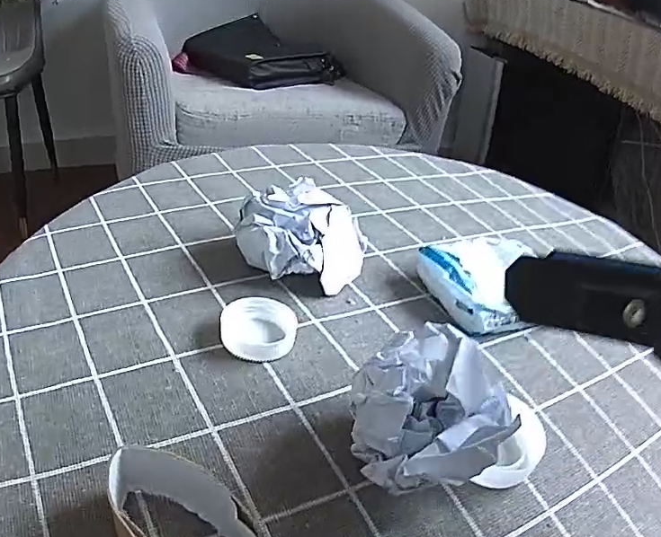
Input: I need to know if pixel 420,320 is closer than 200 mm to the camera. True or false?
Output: False
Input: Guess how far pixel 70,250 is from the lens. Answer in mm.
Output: 269
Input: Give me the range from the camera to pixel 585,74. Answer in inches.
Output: 44.7
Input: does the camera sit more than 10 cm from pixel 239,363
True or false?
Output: True
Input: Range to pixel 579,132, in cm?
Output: 154.8
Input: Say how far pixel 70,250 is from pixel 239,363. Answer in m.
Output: 0.123
